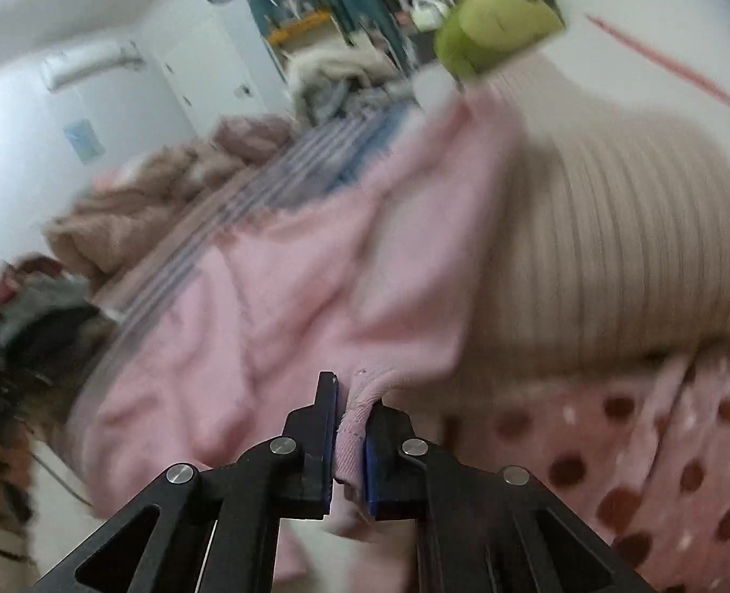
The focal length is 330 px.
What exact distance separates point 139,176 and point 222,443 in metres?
1.06

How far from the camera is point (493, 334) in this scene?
16.5cm

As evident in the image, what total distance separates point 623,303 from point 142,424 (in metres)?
0.37

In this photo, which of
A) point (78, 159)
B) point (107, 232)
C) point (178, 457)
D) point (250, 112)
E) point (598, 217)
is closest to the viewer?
point (598, 217)

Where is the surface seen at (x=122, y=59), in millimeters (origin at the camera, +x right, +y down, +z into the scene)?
(-2399, -2433, 1990)

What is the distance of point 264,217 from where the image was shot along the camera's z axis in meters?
0.57

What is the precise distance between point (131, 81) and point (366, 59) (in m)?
2.58

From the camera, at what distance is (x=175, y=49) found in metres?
2.33

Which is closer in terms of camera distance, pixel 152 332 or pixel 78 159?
pixel 152 332

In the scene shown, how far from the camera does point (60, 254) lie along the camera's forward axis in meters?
0.64

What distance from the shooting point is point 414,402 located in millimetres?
183

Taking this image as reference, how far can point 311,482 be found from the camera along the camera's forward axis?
0.226ft

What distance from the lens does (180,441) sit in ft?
0.69

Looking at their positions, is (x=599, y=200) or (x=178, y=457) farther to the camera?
(x=178, y=457)

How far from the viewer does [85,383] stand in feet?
1.24

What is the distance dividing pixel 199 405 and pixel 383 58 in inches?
78.95

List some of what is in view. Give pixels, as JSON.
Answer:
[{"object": "polka-dot sheet", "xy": [671, 444]}]

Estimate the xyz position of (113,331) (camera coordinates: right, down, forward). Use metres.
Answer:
(-0.465, 0.064, 0.482)
